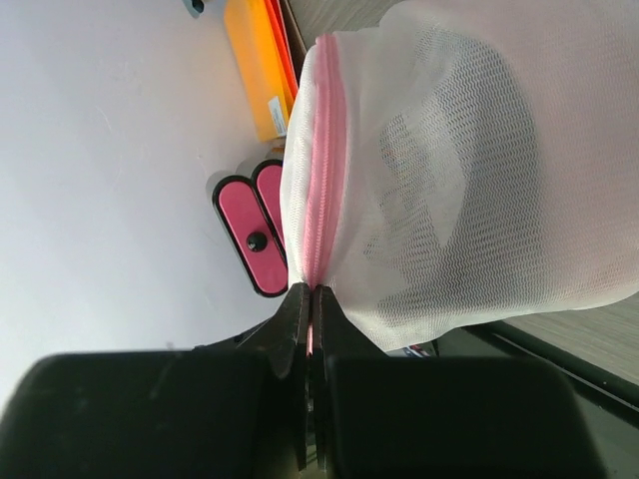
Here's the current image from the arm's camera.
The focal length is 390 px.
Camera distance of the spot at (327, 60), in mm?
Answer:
155
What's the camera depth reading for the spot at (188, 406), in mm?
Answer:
31
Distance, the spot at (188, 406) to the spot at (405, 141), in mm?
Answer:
154
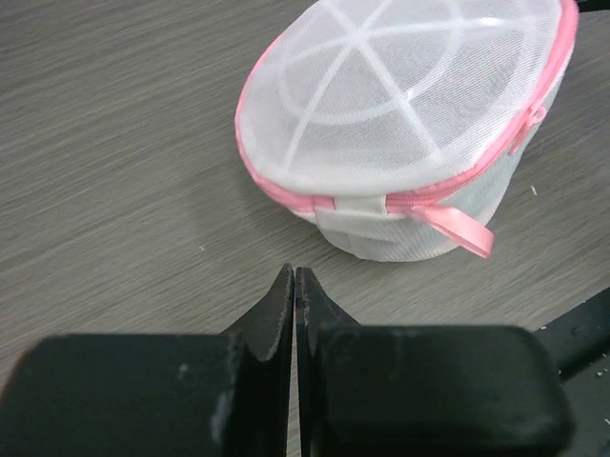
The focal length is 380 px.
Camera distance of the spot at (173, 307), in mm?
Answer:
279
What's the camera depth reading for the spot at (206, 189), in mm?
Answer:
307
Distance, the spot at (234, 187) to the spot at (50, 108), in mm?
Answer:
179
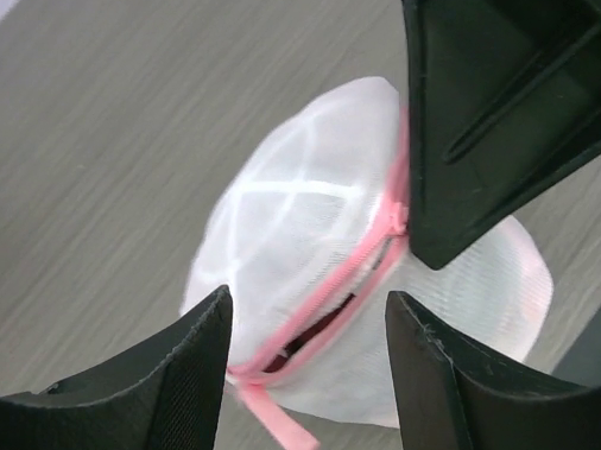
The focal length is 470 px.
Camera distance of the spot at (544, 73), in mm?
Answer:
109
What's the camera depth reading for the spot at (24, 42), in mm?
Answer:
560
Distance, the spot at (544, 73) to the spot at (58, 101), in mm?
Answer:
519
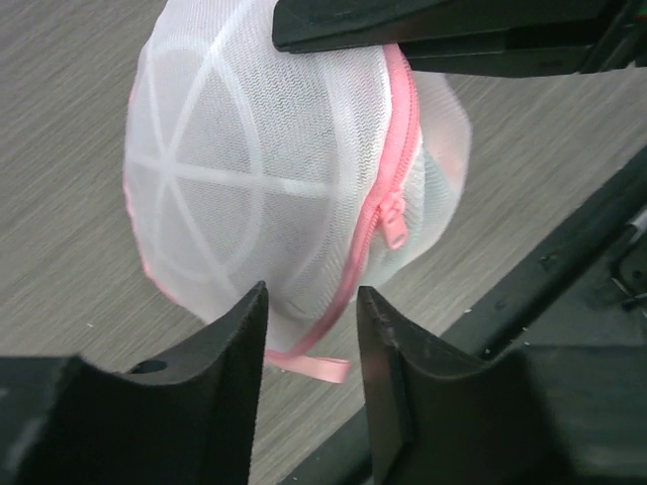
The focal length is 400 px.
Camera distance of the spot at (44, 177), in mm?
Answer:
295
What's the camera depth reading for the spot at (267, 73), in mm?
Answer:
114
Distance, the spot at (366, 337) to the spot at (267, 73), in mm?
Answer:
82
